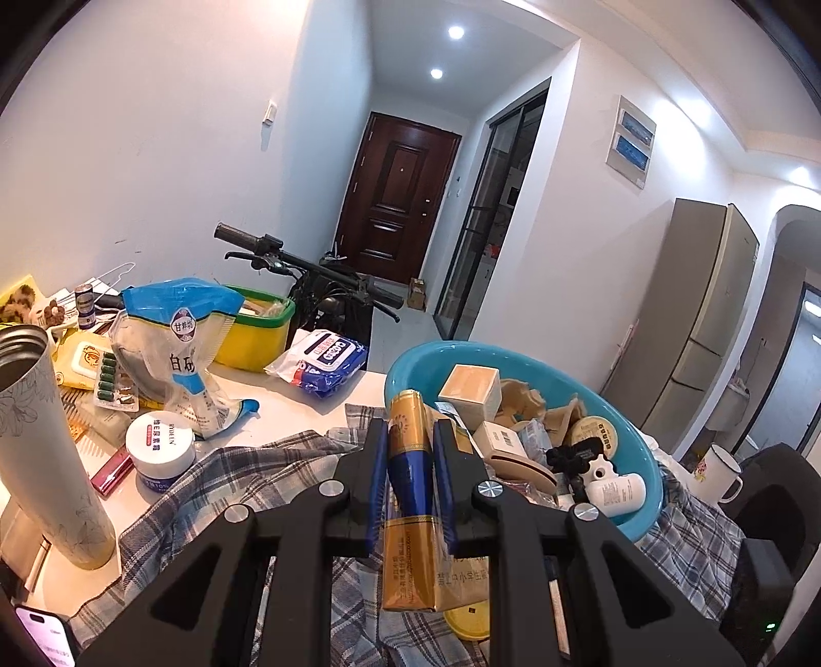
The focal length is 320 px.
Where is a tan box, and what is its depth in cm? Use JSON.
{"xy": [471, 390], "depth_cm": 36.0}
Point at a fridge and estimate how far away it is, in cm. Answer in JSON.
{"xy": [657, 385], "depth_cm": 137.2}
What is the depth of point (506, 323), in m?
1.595
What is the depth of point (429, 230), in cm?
389.2
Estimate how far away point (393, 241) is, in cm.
392.5
